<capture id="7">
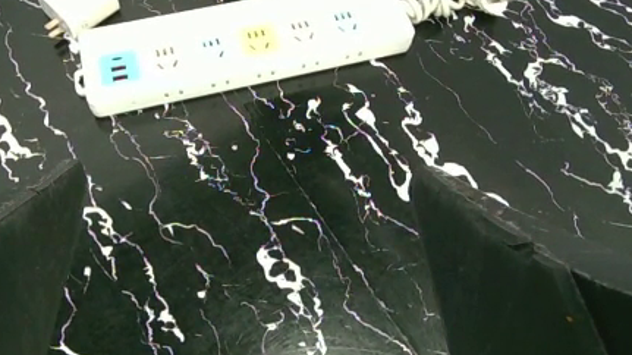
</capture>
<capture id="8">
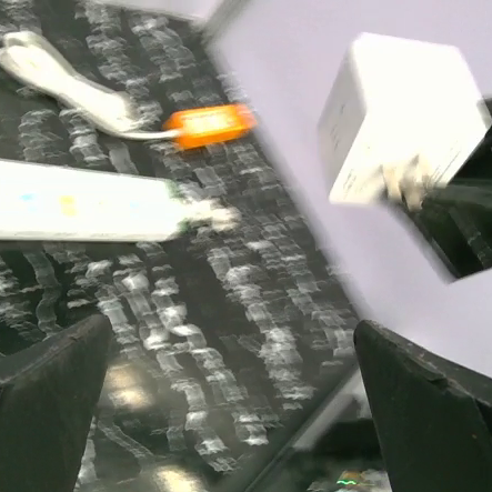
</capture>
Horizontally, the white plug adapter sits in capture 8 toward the right.
